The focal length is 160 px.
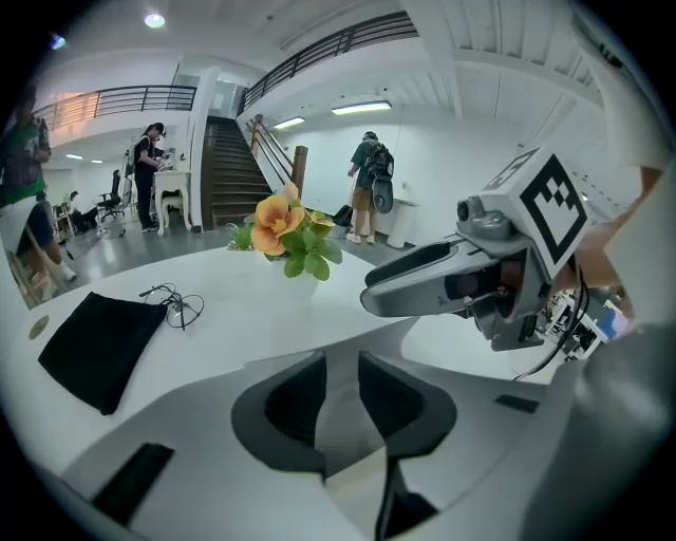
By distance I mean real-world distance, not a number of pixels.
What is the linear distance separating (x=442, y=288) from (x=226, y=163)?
3.778 meters

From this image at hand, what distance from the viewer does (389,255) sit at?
6.858 ft

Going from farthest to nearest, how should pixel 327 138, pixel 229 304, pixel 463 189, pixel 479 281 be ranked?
pixel 327 138 > pixel 463 189 > pixel 229 304 > pixel 479 281

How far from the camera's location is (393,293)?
118 millimetres

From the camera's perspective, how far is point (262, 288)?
23.4 cm

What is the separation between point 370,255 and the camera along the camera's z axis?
194.0 cm

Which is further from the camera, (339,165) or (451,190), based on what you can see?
(339,165)

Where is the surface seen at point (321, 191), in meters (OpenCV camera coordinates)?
(-0.447, -1.921, 3.553)

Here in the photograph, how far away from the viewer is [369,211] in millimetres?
2210

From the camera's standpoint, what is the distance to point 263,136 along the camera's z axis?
2705 millimetres

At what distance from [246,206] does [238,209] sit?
15.9cm

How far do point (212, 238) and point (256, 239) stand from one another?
6.429 feet

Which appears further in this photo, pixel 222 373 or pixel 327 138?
pixel 327 138

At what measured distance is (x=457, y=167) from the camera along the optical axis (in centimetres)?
185.5

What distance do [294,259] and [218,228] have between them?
90.02 inches

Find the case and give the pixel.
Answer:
[100, 351]

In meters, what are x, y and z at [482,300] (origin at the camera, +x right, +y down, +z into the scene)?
(0.117, 0.023, 0.105)

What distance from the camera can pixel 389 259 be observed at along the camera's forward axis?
195.1cm
